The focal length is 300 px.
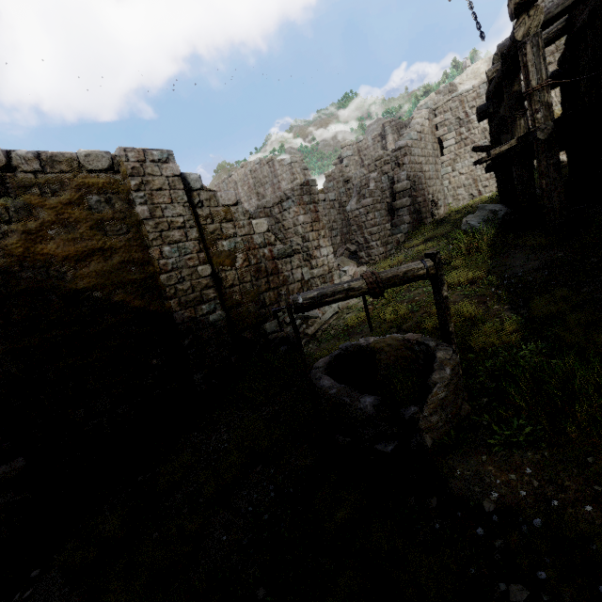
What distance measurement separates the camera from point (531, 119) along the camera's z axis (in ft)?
22.4

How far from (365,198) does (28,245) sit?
40.0ft

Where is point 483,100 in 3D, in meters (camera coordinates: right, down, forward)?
(11.33, -12.44, 18.64)

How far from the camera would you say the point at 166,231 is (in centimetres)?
750

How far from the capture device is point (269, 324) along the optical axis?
9.66 metres

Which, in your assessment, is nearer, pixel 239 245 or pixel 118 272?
pixel 118 272

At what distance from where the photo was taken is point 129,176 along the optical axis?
6992mm

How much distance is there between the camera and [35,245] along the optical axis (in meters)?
6.03

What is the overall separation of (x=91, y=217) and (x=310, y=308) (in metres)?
5.83

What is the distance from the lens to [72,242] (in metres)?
6.44

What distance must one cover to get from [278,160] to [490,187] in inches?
613

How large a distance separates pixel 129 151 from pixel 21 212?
2540mm

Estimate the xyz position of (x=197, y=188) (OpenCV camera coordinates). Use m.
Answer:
(-2.92, -3.15, 8.45)

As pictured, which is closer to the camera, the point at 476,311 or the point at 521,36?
the point at 476,311

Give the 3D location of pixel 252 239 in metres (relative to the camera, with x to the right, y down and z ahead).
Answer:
(-1.55, -1.98, 9.66)

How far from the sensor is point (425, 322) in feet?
21.2

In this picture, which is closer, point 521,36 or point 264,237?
point 521,36

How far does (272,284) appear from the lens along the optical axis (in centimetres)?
1009

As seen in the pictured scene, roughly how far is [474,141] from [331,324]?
18348 millimetres

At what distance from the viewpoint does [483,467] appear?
2945 mm

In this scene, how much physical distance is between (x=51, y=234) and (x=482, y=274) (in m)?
9.34

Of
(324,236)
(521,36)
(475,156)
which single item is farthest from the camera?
(475,156)

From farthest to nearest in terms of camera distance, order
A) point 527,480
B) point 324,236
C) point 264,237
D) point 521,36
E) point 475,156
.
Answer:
point 475,156
point 324,236
point 264,237
point 521,36
point 527,480
